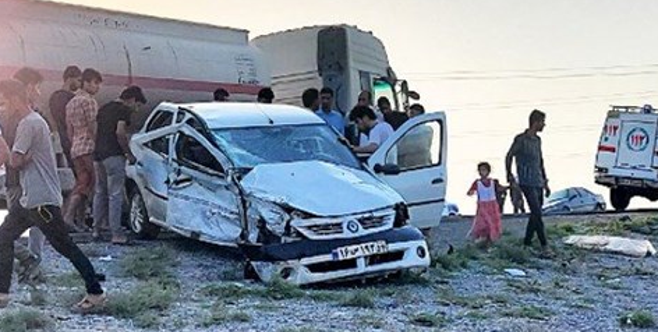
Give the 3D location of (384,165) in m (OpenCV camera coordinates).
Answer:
(0.64, -0.01, 12.59)

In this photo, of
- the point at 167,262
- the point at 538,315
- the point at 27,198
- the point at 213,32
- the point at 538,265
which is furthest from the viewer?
the point at 213,32

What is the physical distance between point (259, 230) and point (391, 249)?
4.34 ft

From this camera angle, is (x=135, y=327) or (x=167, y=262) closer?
(x=135, y=327)

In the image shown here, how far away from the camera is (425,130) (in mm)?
13226

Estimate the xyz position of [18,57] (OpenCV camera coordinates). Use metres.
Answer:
(-4.29, -1.50, 14.56)

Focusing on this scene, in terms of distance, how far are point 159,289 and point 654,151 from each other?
2092 cm

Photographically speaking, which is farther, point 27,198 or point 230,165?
point 230,165

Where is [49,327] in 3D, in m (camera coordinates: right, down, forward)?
(-2.09, 1.20, 7.86)

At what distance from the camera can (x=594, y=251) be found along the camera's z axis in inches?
630

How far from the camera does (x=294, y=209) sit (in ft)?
34.5

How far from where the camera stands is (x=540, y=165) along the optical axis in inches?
566

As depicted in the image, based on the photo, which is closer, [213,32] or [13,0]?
[13,0]

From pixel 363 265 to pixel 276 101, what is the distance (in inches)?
431

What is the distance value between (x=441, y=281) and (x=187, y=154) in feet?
10.5

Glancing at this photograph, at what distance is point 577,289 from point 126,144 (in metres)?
5.51

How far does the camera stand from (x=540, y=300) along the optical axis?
10948 mm

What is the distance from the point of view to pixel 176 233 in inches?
505

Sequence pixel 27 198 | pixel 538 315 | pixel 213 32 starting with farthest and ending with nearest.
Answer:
pixel 213 32 → pixel 538 315 → pixel 27 198

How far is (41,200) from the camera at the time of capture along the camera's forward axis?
26.6 feet

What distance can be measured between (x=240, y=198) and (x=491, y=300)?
8.96 feet

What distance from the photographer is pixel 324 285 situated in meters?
10.6

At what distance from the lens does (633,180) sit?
28.5 m
